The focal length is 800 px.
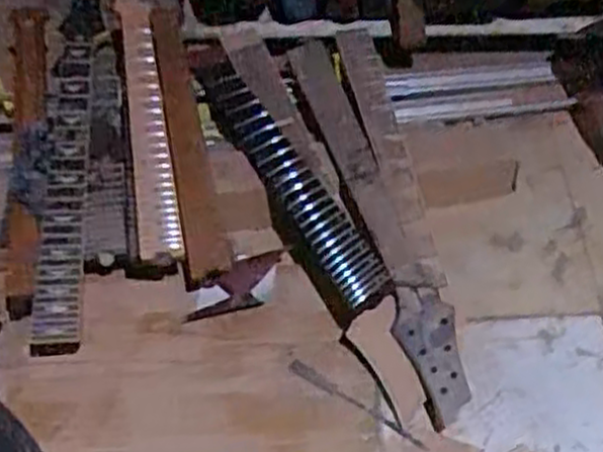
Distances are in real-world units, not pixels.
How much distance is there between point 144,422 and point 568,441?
54.9 cm

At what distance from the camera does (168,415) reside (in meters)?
1.056

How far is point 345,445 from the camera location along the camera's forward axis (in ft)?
3.274

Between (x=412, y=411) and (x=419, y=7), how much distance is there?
68.6cm

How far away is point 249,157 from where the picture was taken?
3.935 ft

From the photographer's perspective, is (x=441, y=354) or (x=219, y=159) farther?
(x=219, y=159)

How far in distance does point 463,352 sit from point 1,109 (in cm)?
78.5

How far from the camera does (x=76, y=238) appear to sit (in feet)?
3.622

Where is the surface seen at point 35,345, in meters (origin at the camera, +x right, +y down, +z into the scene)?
(-0.343, 0.157, 1.085)

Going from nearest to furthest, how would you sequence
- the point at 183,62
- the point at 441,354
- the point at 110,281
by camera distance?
1. the point at 441,354
2. the point at 110,281
3. the point at 183,62

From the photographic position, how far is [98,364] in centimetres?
109.2

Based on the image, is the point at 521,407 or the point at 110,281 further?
the point at 110,281

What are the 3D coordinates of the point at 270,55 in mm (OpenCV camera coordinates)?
(-48, -282, 1356)

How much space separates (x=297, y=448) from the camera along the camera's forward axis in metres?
1.008

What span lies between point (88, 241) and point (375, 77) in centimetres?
53.7

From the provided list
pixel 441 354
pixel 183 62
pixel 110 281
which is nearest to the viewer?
pixel 441 354

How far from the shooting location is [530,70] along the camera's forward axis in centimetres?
139.5

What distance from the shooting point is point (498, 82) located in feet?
4.520

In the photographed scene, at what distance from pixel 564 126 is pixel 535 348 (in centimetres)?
42.6

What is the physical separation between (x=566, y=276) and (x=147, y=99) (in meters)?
0.664

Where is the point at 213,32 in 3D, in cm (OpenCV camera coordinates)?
(-14.2, -32.1, 138.0)

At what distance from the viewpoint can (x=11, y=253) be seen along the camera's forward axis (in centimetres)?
113.3

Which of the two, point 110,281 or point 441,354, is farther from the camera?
point 110,281
